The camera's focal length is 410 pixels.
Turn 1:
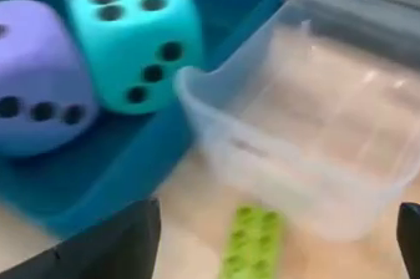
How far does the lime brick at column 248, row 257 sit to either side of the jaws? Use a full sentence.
The arm's lateral step to align the jaws with the lime brick at column 248, row 257 is 0.7 centimeters to the left.
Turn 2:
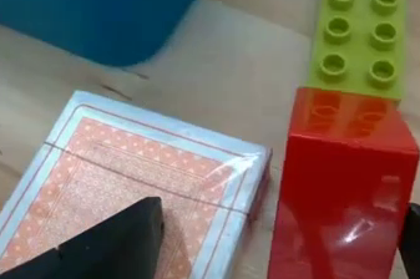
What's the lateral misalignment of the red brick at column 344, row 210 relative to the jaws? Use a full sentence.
The side-to-side move that centers the gripper on the red brick at column 344, row 210 is 1.4 centimeters to the right.
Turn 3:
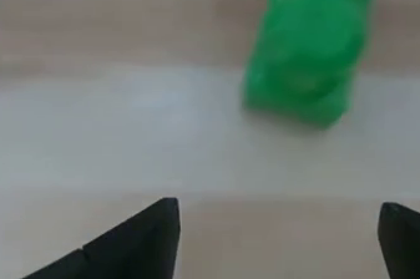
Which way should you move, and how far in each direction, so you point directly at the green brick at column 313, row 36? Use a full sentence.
To face the green brick at column 313, row 36 head-on, the hand should translate 0.8 centimeters to the right and 4.5 centimeters up.
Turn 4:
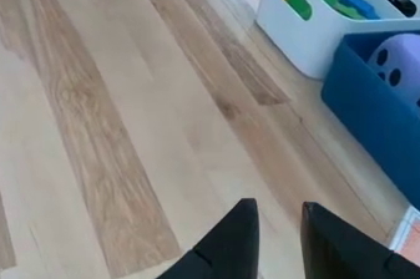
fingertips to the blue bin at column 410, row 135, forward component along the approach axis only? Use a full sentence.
The approach-axis offset between the TCP and the blue bin at column 410, row 135 is 23.0 centimeters.
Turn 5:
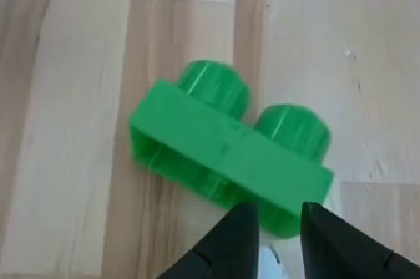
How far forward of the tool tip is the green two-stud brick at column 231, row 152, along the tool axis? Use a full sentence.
In the pointing direction, the distance still to close between the jaws and the green two-stud brick at column 231, row 152 is 2.0 centimeters.
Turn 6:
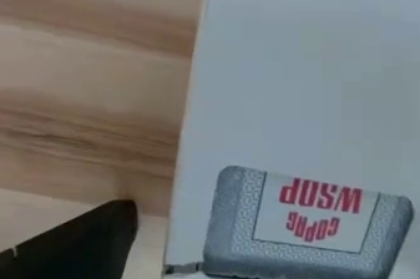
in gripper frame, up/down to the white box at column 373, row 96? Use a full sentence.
In the wrist camera image, the vertical offset of the white box at column 373, row 96 from the gripper's pointing line is 4.0 centimeters up.
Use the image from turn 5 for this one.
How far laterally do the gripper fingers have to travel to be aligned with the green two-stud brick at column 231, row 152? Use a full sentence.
The off-center distance of the green two-stud brick at column 231, row 152 from the gripper centerline is 1.4 centimeters to the left.
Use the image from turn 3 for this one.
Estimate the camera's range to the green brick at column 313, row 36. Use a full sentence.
Looking through the camera, the green brick at column 313, row 36 is about 10.9 centimeters away.
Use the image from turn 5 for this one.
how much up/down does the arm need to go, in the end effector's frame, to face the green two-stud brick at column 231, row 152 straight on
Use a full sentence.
The vertical component of the green two-stud brick at column 231, row 152's offset from the gripper axis, in the wrist image, is 1.1 centimeters up.
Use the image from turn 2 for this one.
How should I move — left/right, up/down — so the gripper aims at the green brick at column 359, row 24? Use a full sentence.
The sideways and vertical offset from the gripper's axis to the green brick at column 359, row 24 is 3.2 centimeters to the right and 4.6 centimeters up.
